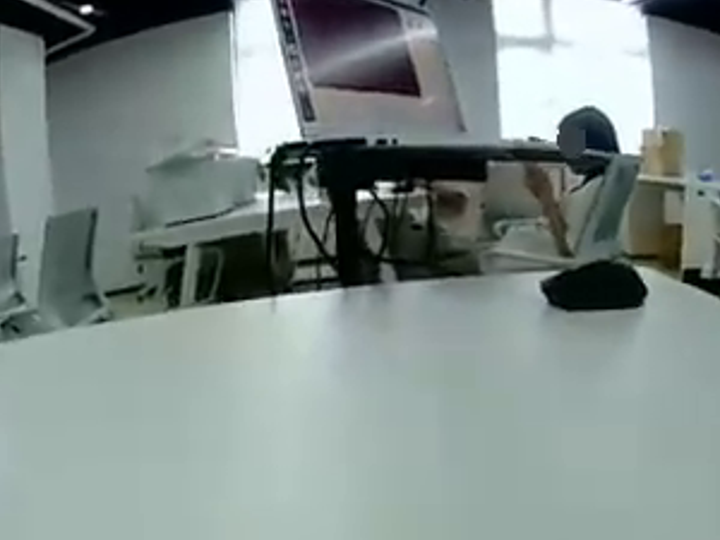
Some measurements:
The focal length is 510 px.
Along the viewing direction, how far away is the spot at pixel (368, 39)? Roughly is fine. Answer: approx. 64 centimetres
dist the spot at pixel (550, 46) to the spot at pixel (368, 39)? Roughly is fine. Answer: approx. 442 centimetres
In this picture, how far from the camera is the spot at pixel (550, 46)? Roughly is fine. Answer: approx. 426 centimetres
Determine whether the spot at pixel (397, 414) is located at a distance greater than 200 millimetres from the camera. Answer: yep
